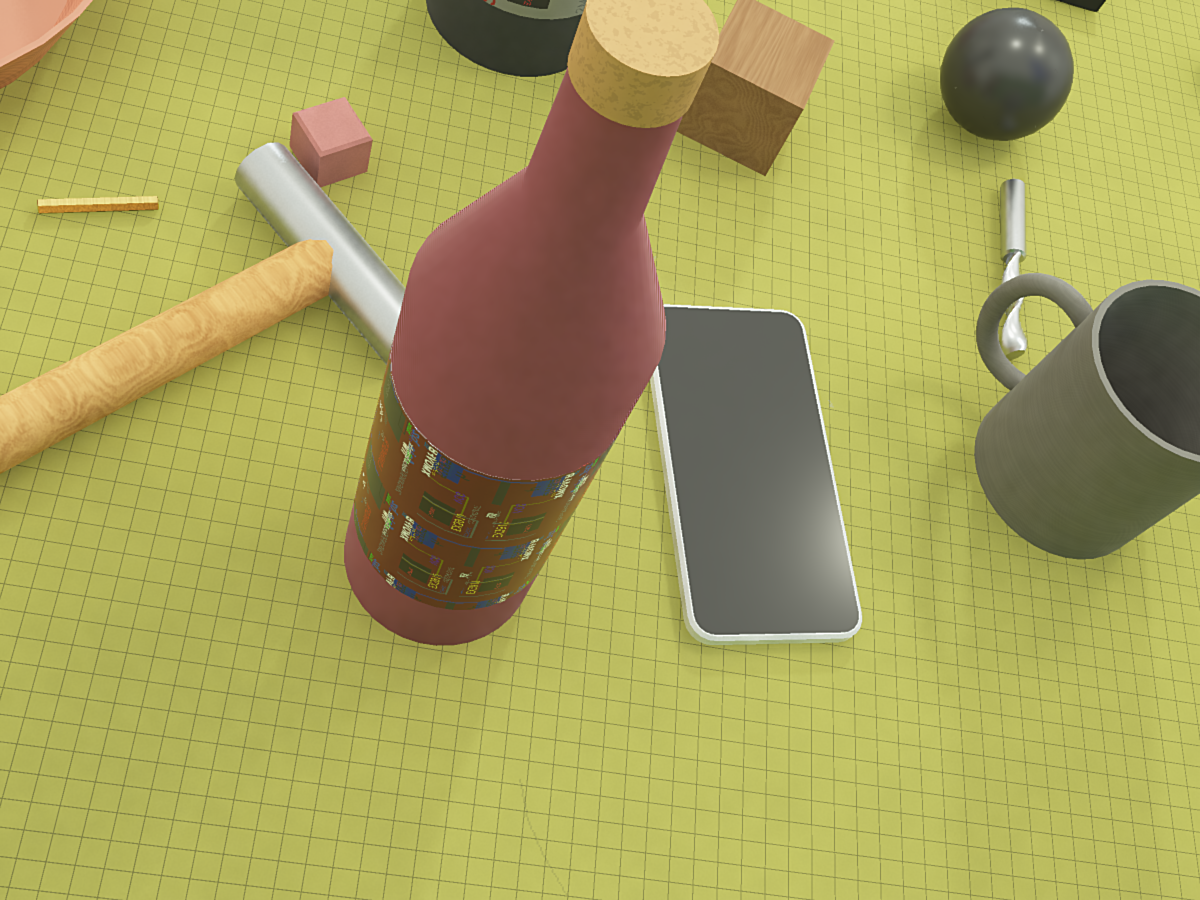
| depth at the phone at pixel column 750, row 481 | 0.605 m |
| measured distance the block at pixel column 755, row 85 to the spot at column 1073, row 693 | 0.309 m |
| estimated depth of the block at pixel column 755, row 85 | 0.654 m |
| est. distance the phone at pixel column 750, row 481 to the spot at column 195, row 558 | 0.232 m |
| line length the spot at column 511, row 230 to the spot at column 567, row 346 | 0.034 m |
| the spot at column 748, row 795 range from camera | 0.550 m |
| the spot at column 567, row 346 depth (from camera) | 0.370 m |
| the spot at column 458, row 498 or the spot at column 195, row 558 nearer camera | The spot at column 458, row 498 |
